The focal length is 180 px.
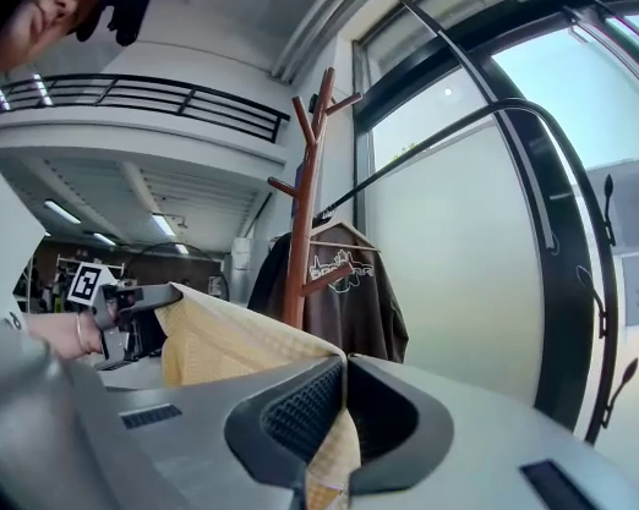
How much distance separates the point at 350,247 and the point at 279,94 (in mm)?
3245

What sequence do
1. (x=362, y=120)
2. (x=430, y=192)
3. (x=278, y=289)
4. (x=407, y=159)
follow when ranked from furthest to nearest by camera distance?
(x=362, y=120) > (x=430, y=192) > (x=278, y=289) > (x=407, y=159)

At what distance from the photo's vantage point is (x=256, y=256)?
6.284ft

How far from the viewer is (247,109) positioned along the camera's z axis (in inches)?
85.80

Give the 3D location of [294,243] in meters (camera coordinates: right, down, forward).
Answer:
(-0.042, -0.018, 0.310)

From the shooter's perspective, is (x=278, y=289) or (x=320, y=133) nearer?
(x=320, y=133)

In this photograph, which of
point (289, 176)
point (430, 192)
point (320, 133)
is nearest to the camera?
point (320, 133)

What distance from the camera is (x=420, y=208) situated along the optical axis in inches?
33.11

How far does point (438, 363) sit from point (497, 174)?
854 millimetres

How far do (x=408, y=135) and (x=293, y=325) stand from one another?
1259 millimetres

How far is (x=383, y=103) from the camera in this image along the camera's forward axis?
109.2cm

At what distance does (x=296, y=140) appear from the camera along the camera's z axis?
1.755 metres

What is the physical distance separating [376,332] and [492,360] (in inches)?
18.59

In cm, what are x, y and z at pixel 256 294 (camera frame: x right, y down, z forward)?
(-21.6, 13.2, 61.6)

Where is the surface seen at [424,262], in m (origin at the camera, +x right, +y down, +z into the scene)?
(0.495, 0.033, 0.787)

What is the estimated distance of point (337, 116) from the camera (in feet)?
4.101

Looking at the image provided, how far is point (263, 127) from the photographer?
2.279m

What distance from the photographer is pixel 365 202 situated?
1.186 m

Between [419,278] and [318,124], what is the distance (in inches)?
30.24

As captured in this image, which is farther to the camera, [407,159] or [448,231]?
[448,231]

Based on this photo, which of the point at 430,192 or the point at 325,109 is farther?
the point at 430,192

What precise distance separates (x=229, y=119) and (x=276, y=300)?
2.645 m

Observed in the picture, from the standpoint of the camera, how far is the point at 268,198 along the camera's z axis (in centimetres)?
250.1
